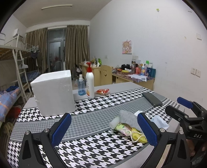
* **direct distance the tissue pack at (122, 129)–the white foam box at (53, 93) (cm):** 27.1
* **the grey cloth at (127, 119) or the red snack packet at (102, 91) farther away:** red snack packet
